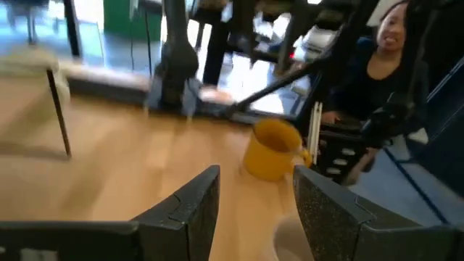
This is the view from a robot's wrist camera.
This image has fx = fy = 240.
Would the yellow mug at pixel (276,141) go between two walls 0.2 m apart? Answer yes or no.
Yes.
